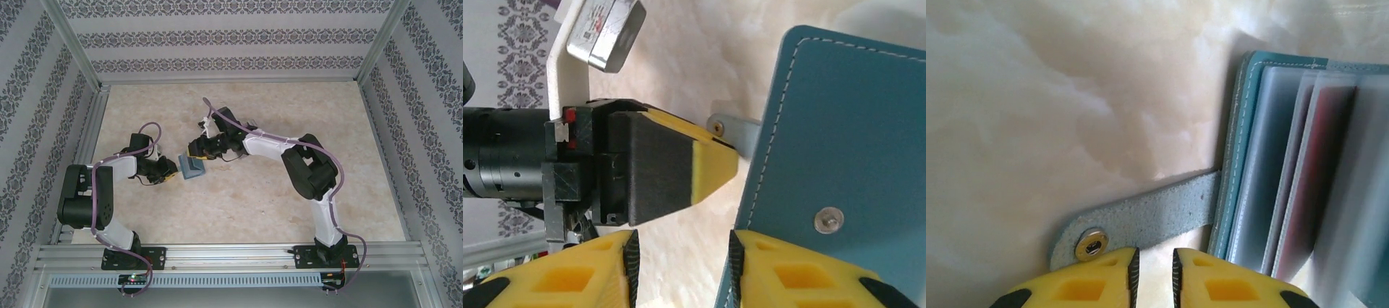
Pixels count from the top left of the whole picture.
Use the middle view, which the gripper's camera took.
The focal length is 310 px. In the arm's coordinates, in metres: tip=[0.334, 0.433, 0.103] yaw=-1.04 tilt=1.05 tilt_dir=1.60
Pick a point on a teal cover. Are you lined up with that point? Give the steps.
Teal cover: at (856, 132)
Where the gripper would land, going straight down: (845, 201)
Offset right in the picture ≈ 0.031 m
Offset up in the picture ≈ 0.034 m
Picture right, in the arm's axes = (cos(yaw), sin(yaw)) = (cos(-1.04), sin(-1.04)) = (0.506, -0.862)
Picture up, in the arm's axes = (-sin(yaw), cos(yaw)) = (0.862, 0.506)
Move = offset right × picture right + offset up × picture up = 0.031 × (0.506, -0.862) + 0.034 × (0.862, 0.506) = (0.045, -0.010) m
Target = tip + move = (0.334, 0.433) + (0.045, -0.010) = (0.379, 0.423) m
Distance to move = √(0.045² + (-0.010)²) = 0.046 m
Lined up (within 0.02 m)? 0.046 ≥ 0.02, so no
